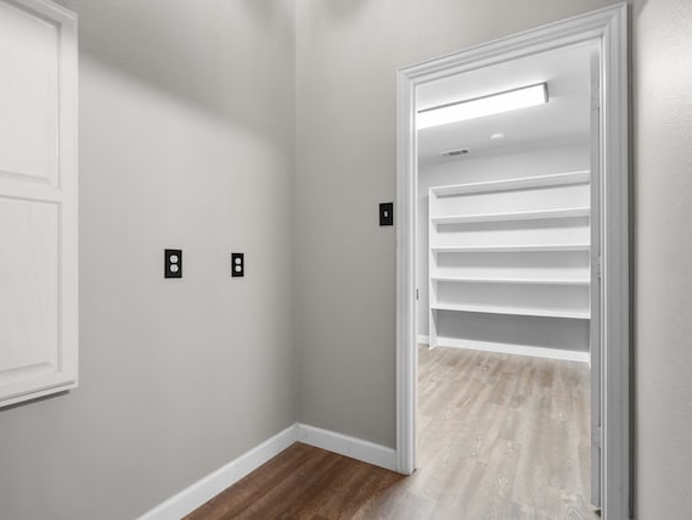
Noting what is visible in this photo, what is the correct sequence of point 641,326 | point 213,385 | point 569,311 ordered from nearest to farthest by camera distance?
point 641,326 → point 213,385 → point 569,311

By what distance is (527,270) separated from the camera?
15.0 ft

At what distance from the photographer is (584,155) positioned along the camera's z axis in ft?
13.9

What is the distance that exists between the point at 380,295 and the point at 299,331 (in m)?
0.60

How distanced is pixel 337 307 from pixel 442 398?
1.48 m

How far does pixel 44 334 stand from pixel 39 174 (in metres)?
0.50

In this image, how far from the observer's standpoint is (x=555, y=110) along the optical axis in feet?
11.2

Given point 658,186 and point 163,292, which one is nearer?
point 658,186

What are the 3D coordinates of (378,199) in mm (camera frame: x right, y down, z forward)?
(175, -324, 2017)

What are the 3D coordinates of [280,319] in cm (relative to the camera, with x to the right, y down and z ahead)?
(-38, 35, 219)

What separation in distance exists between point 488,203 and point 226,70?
3768mm

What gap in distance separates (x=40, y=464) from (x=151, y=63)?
4.87 ft

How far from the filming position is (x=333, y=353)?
2.17 m

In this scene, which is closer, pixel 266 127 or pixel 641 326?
pixel 641 326

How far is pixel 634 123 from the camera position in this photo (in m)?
1.46

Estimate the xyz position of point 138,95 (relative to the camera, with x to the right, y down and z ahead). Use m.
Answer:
(-0.81, -0.64, 1.46)

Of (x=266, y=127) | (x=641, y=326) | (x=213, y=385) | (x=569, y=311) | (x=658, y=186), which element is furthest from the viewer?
(x=569, y=311)

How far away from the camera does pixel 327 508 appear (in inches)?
66.2

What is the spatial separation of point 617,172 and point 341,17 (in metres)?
1.64

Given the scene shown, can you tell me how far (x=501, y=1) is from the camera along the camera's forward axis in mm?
1733

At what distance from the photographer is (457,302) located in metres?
5.00

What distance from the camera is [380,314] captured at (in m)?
2.03

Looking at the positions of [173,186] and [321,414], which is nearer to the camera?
[173,186]
